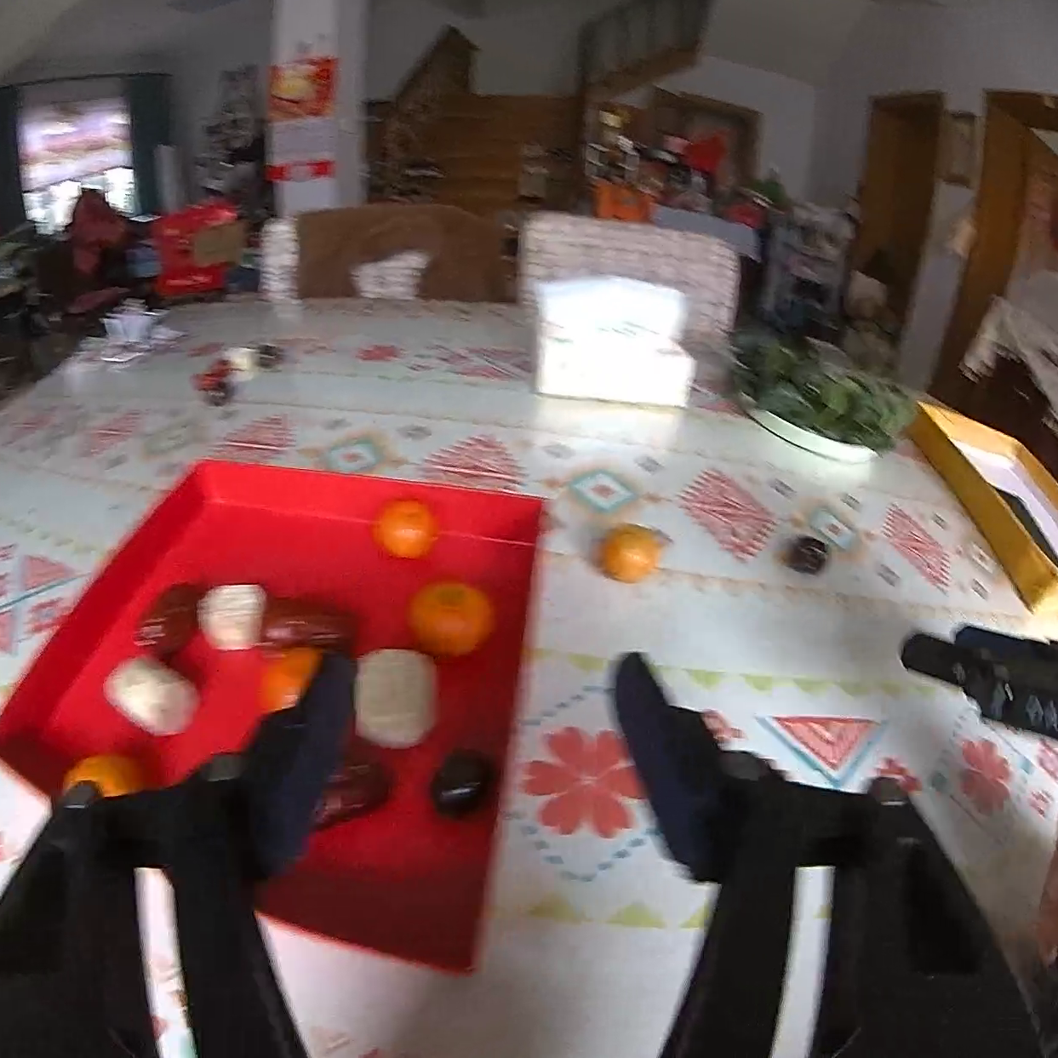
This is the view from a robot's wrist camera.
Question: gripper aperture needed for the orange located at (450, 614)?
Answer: Close to 3.8 cm.

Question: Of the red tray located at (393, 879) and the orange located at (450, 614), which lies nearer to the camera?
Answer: The red tray, by the look of it.

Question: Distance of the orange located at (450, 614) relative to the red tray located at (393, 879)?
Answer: Close to 11.5 cm.

